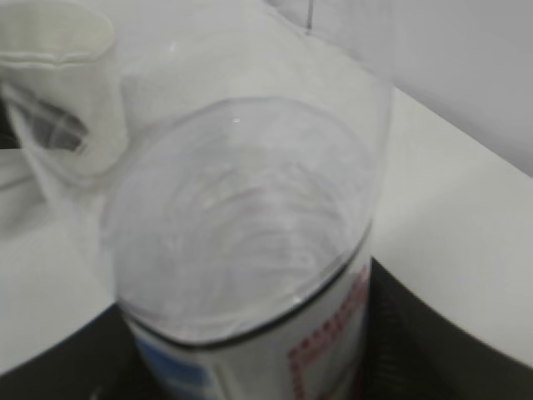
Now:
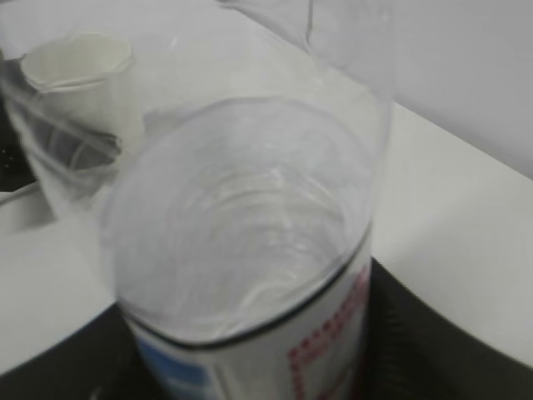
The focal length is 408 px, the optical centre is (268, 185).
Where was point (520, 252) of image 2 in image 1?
[497, 238]
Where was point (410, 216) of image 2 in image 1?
[395, 199]
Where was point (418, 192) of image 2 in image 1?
[405, 177]
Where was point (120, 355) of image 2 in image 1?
on the gripper
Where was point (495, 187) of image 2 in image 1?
[478, 174]
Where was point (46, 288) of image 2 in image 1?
[39, 253]
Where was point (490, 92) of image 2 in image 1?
[480, 81]
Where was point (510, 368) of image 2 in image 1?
on the gripper
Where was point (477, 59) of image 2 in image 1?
[471, 48]
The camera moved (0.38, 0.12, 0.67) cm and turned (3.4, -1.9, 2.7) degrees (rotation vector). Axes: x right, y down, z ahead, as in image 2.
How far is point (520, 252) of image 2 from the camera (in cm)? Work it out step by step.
Same point in image 1: (497, 238)
Lens distortion: small
Without the rotation = (497, 238) rotated by (-3.4, 1.9, -2.7) degrees = (520, 253)
Parallax in y = 253 - 252 = 1 px, too small to triangulate
Estimated depth ~ 26.4 cm
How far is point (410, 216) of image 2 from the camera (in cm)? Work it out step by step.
Same point in image 1: (395, 199)
Lens distortion: small
Without the rotation = (395, 199) rotated by (-3.4, 1.9, -2.7) degrees = (412, 217)
Parallax in x = 412 - 410 = 2 px, too small to triangulate
Estimated depth ~ 29.3 cm
